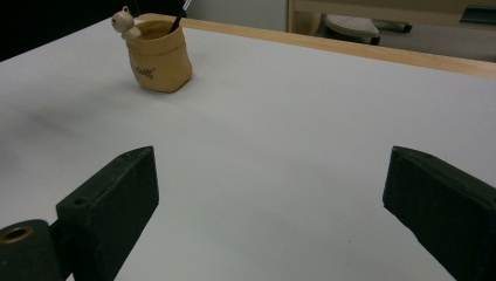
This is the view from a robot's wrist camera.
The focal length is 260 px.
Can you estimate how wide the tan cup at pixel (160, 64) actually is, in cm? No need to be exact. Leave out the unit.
7

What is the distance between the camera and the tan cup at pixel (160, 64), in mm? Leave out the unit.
330

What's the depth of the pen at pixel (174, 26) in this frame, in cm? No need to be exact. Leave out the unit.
34

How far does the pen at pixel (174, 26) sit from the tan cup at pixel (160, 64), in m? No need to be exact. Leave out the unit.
0.06

